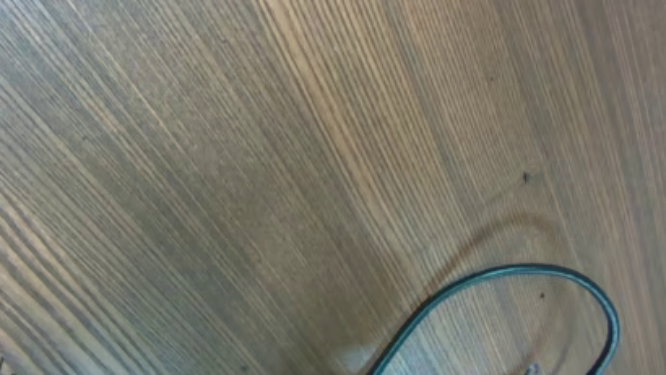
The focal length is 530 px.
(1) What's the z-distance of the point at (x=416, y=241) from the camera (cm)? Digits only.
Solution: 28.1
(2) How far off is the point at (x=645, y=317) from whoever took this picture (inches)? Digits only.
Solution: 15.1
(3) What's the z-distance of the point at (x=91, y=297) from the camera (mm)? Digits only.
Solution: 217
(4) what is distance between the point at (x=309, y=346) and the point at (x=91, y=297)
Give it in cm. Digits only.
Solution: 11.4
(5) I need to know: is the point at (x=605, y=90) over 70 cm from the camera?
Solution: no
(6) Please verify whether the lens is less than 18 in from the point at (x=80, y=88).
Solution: yes
